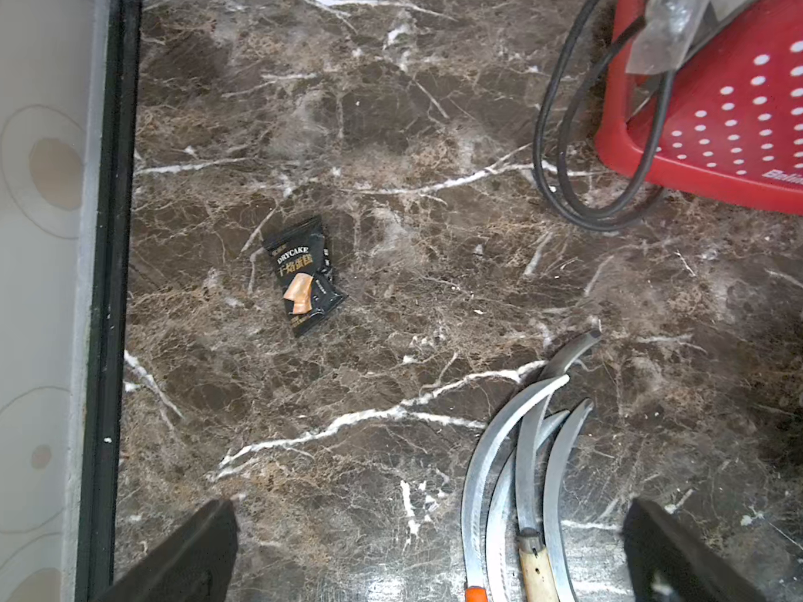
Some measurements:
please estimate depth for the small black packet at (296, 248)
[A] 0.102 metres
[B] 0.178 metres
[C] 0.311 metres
[C] 0.311 metres
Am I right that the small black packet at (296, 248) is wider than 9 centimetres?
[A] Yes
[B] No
[B] No
